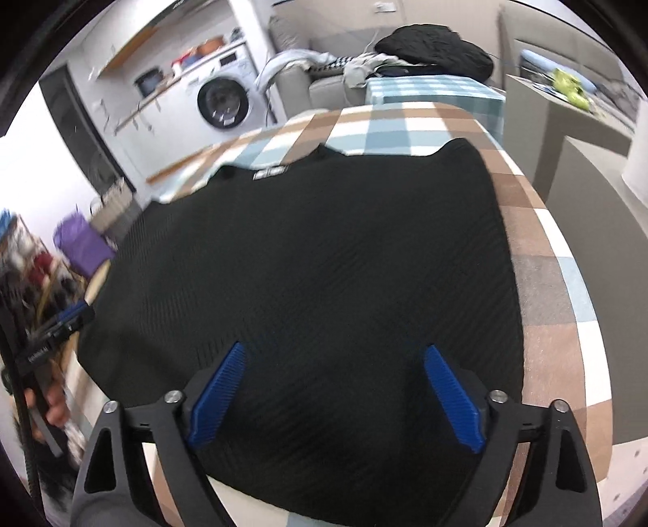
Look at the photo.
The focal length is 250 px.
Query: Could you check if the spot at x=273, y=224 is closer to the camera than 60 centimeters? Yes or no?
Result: yes
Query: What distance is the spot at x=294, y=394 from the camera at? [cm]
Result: That's 14.9 centimeters.
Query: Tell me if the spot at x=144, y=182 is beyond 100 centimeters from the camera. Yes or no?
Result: yes
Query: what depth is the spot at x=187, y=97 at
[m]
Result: About 1.618 meters.
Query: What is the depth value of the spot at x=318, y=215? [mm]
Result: 236 millimeters from the camera.
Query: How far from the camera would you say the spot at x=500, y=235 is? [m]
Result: The depth is 0.162 meters.
